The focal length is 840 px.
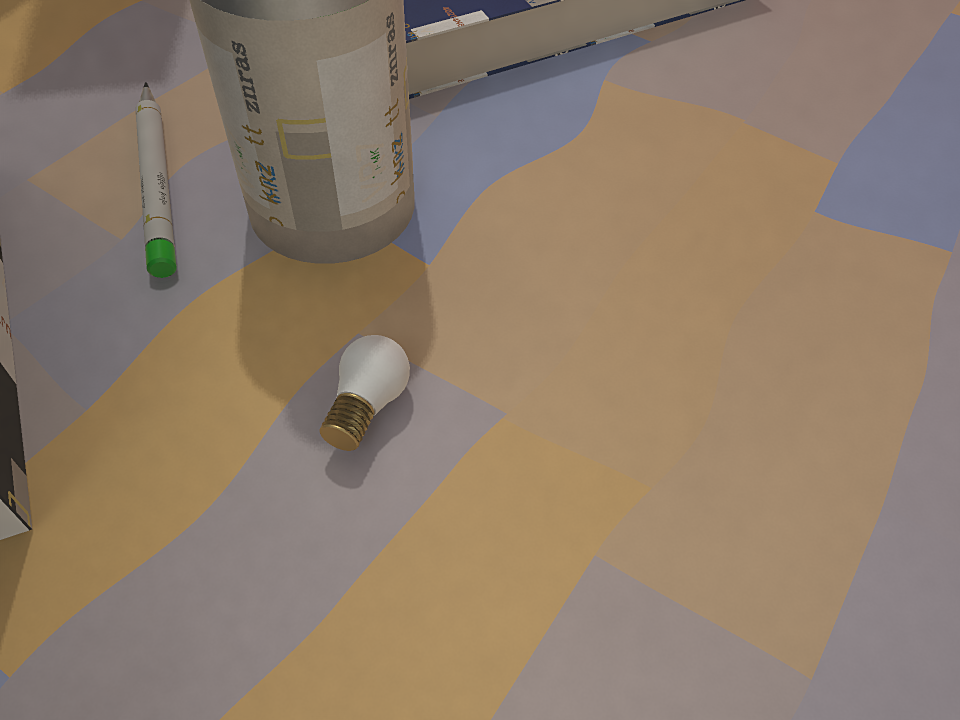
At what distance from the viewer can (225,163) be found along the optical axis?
1.033ft

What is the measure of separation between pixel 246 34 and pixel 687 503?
0.565 feet

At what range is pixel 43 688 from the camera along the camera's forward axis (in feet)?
0.66

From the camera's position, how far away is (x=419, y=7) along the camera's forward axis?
0.33 metres

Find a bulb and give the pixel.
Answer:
(364, 388)

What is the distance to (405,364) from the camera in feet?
0.79

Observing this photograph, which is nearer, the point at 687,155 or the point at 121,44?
the point at 687,155

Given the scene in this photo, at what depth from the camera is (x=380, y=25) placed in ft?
0.75

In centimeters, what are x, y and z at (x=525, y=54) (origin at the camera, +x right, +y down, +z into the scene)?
(1.9, -12.9, 35.4)

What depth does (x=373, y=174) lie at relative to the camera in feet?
0.86

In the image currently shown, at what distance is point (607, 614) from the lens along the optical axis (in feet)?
0.70

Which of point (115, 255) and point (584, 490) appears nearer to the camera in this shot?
point (584, 490)

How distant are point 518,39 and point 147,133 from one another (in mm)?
151

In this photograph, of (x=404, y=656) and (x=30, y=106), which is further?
(x=30, y=106)

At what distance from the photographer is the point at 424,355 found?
0.860ft

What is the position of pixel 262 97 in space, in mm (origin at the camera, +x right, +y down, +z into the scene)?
(-60, -73, 234)

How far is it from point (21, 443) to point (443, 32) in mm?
209

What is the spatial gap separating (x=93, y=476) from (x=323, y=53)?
13.2 centimetres
